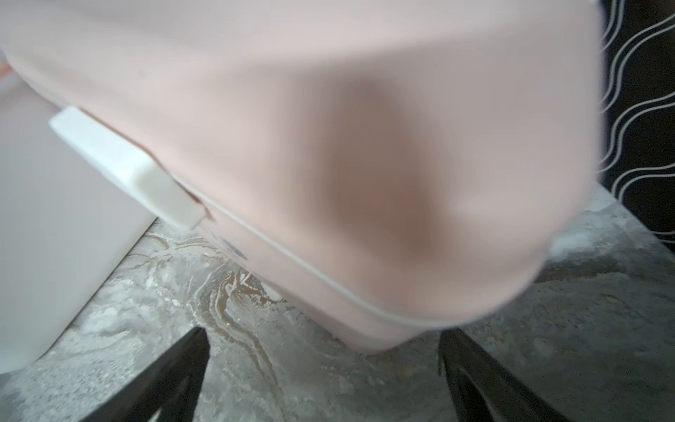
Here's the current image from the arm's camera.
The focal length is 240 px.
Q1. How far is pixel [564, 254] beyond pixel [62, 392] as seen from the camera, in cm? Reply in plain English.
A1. Pixel [564, 254] is 3.5 cm farther back.

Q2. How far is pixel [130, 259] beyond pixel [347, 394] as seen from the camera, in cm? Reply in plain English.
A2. Pixel [130, 259] is 5.5 cm farther back.

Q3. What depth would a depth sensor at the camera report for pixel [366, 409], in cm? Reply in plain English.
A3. About 13.6 cm.

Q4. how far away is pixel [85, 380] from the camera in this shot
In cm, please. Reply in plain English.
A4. Approximately 14.9 cm.

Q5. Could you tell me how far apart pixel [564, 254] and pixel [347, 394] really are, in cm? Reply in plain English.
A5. About 18.9 cm.

